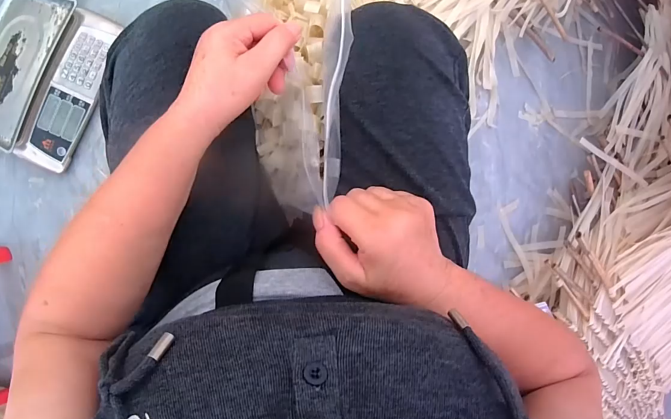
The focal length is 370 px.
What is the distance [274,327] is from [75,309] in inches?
5.96

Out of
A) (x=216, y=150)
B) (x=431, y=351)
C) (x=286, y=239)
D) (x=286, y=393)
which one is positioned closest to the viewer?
(x=286, y=393)

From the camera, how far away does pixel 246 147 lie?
1.182 feet

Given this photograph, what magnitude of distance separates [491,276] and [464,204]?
539mm

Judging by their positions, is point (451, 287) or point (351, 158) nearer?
point (451, 287)

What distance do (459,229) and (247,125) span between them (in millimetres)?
240

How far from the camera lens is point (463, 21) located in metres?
0.72

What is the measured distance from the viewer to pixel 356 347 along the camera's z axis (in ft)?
0.62

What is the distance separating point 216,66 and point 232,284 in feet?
0.58

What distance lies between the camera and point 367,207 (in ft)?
0.91

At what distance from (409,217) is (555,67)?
840mm

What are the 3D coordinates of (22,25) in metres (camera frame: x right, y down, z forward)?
(-0.645, -0.382, 0.488)

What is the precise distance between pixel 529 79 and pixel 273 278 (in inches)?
32.03

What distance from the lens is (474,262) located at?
2.661ft

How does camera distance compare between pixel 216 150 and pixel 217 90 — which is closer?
pixel 217 90

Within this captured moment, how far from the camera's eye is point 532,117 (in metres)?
0.80

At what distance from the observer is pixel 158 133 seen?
24.5 cm

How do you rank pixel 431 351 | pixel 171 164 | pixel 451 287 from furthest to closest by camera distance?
pixel 451 287
pixel 171 164
pixel 431 351

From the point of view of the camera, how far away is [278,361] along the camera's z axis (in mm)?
179

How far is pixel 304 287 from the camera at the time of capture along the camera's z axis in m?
0.30

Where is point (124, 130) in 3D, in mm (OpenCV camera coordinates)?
(-195, -72, 298)

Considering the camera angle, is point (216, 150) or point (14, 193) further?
point (14, 193)

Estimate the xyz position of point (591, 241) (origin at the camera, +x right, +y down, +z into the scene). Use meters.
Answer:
(0.625, 0.088, 0.734)
